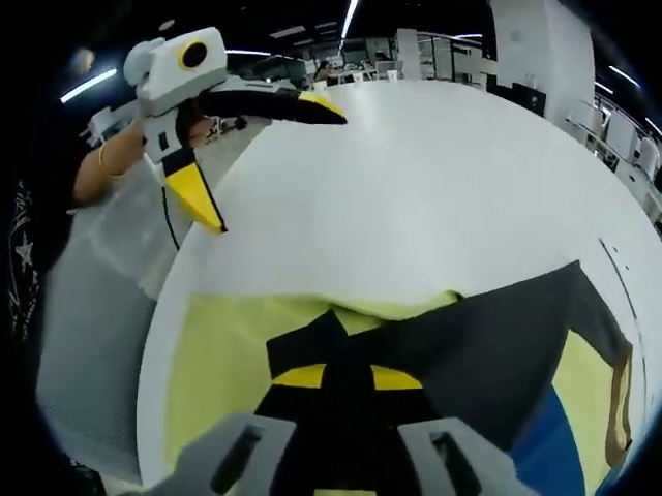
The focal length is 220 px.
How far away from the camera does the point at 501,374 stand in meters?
0.093

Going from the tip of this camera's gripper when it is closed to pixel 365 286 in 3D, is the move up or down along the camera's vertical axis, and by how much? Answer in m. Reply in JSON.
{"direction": "up", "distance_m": 0.040}

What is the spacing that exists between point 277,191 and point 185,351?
0.211 metres

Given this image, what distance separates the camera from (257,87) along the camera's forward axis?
12.6cm

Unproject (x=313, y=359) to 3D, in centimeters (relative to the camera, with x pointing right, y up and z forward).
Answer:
(-1.7, -5.5, 11.8)

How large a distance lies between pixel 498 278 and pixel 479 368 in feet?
0.249

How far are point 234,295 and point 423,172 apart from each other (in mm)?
247

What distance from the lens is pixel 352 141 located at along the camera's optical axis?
0.327 m

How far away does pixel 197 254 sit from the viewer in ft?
0.698

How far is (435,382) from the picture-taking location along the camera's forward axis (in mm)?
101

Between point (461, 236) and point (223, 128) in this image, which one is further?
point (223, 128)

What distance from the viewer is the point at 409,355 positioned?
0.113 metres

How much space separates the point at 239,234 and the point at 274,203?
0.056 m

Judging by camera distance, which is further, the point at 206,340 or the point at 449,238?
the point at 449,238

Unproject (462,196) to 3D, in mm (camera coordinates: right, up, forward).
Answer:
(128, 73, 200)

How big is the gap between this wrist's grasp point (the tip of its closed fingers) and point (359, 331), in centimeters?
1.5

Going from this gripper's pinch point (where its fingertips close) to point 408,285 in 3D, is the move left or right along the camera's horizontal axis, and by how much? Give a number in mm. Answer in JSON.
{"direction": "right", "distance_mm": 35}

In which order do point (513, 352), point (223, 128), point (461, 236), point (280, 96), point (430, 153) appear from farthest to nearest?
1. point (223, 128)
2. point (430, 153)
3. point (461, 236)
4. point (280, 96)
5. point (513, 352)

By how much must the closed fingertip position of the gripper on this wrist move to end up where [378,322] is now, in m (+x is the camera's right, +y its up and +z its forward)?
(0.011, 0.018, 0.008)

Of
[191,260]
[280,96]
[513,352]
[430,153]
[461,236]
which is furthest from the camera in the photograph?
[430,153]

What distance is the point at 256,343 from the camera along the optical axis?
0.139 metres

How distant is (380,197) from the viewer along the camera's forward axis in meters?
0.215

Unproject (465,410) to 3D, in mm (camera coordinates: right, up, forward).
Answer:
(68, -81, 87)

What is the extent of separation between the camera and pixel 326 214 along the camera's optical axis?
0.211 meters

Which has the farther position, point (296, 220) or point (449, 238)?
point (296, 220)

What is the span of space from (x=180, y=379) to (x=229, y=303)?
0.275ft

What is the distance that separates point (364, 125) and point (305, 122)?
0.938 ft
